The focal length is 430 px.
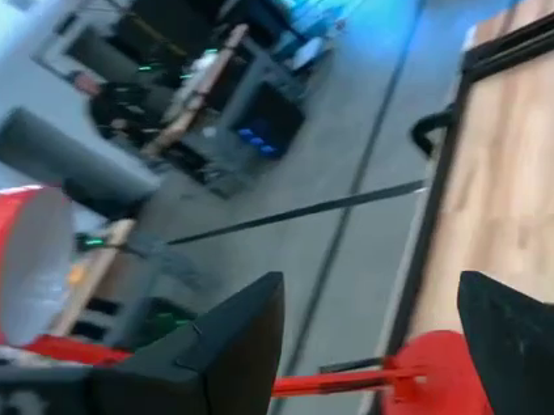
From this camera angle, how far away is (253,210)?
12.019 ft

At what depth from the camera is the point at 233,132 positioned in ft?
12.077

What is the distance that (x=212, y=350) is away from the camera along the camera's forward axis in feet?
0.219

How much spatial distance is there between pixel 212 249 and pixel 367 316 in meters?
2.173

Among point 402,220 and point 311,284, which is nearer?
point 402,220

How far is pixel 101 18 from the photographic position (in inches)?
179.03

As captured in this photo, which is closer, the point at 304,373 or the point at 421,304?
the point at 421,304

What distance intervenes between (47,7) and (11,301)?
511.3 centimetres

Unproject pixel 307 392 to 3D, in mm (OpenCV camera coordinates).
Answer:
(33, 201, 456)

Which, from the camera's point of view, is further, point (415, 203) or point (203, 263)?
point (203, 263)

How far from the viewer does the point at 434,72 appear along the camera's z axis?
2.655 m

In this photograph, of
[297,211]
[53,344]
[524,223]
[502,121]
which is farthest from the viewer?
[297,211]

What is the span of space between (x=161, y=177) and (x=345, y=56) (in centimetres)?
272.7

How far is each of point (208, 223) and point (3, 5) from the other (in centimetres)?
282.2

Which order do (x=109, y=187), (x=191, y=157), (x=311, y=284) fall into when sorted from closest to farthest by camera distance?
(x=311, y=284)
(x=191, y=157)
(x=109, y=187)

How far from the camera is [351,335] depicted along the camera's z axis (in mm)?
1931

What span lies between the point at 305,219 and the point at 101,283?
1556mm

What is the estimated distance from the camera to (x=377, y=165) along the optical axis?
2.564m

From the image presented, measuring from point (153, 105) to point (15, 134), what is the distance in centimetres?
173.1

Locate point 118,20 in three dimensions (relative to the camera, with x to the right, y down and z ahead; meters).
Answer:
(-1.517, -1.821, 4.403)

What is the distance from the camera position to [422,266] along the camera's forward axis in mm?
623

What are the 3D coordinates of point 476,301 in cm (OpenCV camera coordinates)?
(4.4, 2.1, 8.9)

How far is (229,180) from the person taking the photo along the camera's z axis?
4203 mm
